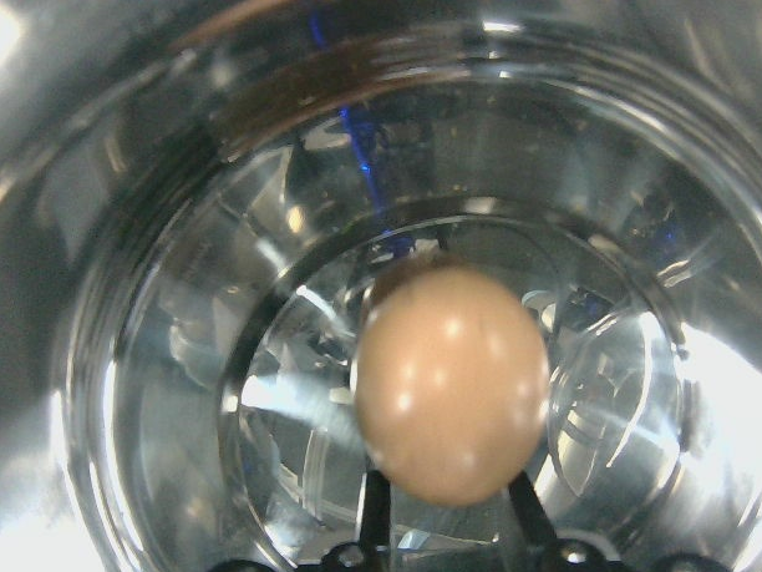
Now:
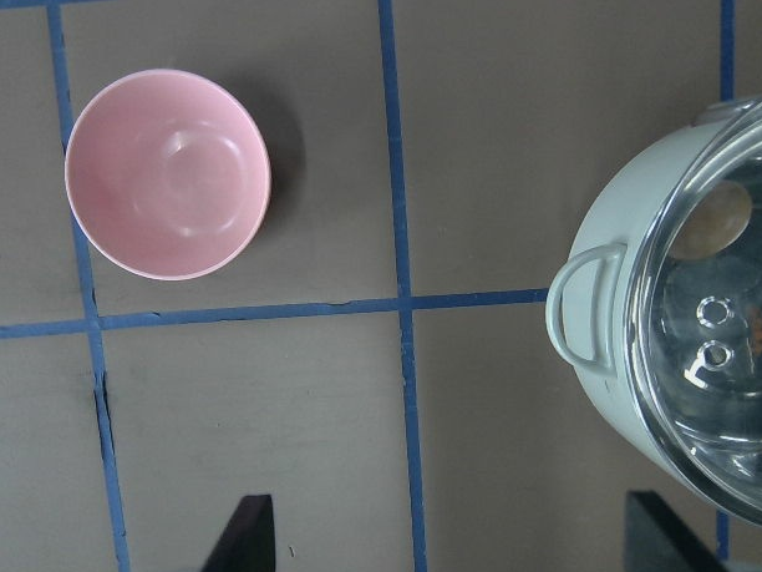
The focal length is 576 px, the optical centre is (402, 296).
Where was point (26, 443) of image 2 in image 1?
out of view
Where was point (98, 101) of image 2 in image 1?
out of view
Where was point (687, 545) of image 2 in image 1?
on the gripper
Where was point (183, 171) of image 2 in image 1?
out of view
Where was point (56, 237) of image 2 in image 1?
out of view
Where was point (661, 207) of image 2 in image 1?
out of view
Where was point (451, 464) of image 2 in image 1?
out of view
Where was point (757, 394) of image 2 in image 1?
out of view
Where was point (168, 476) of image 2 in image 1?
out of view
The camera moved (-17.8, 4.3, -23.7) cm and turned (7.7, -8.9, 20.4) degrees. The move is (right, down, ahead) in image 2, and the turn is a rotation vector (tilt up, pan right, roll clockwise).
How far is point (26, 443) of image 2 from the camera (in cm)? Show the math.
Match in image 1: out of view, so can't triangulate
Depth ≈ 45.3 cm
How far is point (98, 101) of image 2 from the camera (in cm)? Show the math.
Match in image 1: out of view, so can't triangulate
Depth ≈ 36.7 cm
